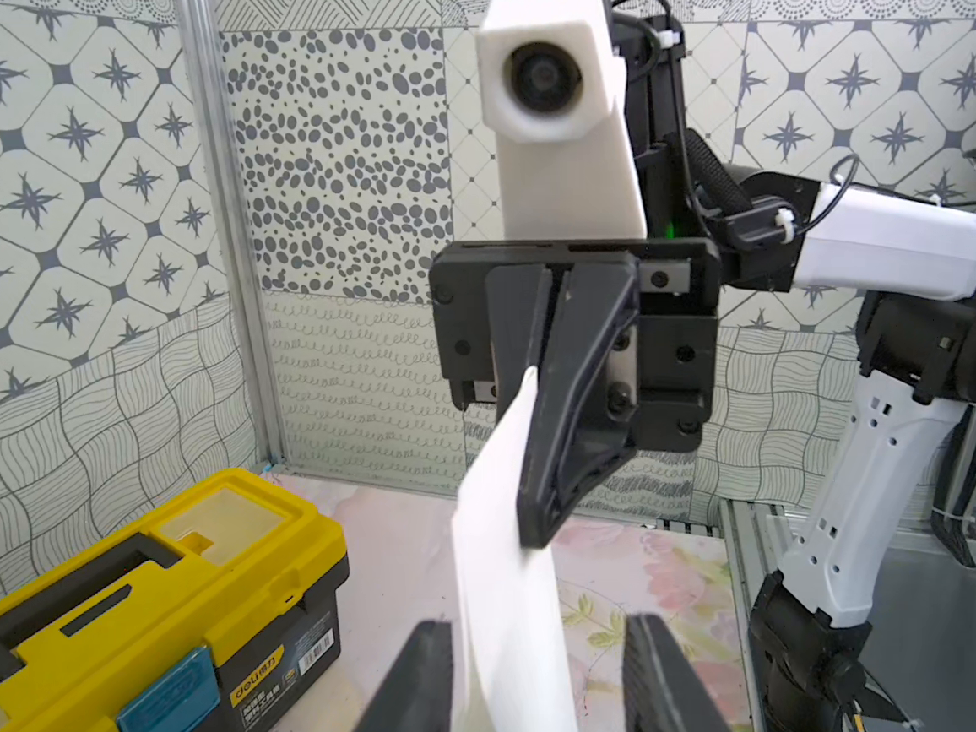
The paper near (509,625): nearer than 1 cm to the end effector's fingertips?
No.
